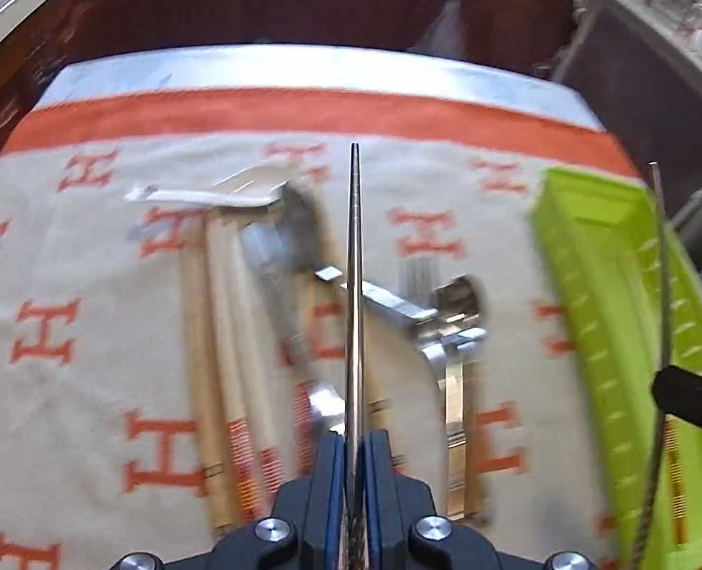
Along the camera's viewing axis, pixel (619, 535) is 8 in out.
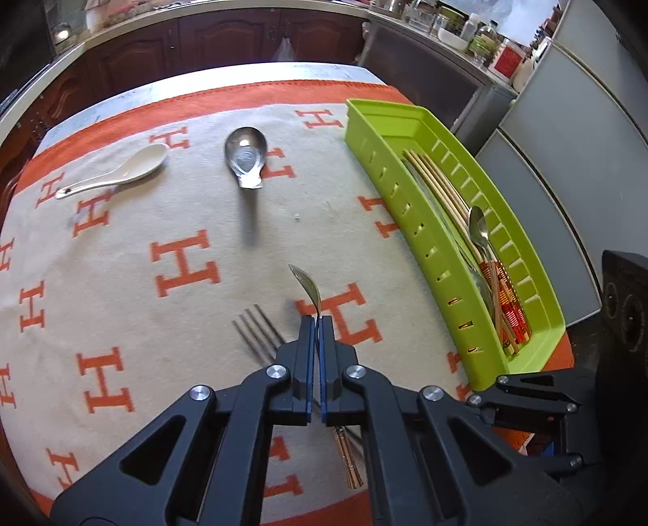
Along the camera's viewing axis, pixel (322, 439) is 5 in out.
